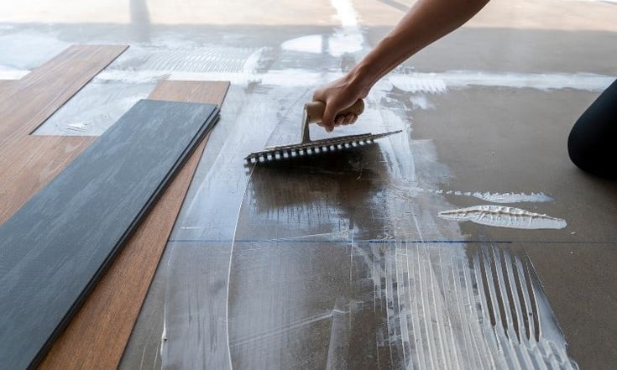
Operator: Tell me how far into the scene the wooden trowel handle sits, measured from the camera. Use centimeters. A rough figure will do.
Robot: 108
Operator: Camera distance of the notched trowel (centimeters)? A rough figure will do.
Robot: 115
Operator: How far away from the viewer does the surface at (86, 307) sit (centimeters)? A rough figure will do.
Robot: 87
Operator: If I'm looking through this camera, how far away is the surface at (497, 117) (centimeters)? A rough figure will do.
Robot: 132
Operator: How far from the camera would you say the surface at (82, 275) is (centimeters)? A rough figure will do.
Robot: 88
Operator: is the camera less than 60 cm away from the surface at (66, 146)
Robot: No.
